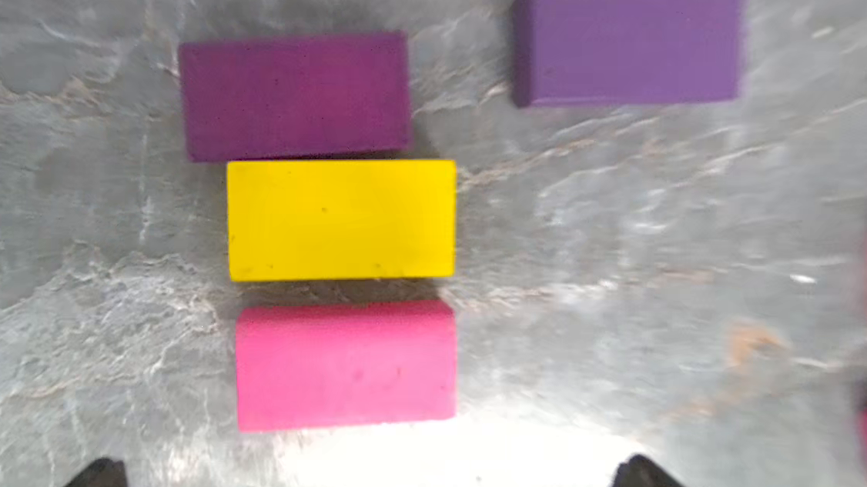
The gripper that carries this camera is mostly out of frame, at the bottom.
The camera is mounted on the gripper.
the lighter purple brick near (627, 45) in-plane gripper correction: right 2.7 inches, then up 2.3 inches
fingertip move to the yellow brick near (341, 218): left 0.3 inches, then up 0.8 inches, then forward 2.2 inches
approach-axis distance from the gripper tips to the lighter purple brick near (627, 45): 2.9 inches
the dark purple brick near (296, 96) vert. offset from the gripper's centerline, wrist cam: up 1.9 inches
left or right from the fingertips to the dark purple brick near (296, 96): left
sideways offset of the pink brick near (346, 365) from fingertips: left 0.2 inches
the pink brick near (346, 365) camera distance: 5.5 inches
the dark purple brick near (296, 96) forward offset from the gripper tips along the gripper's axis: 2.6 inches
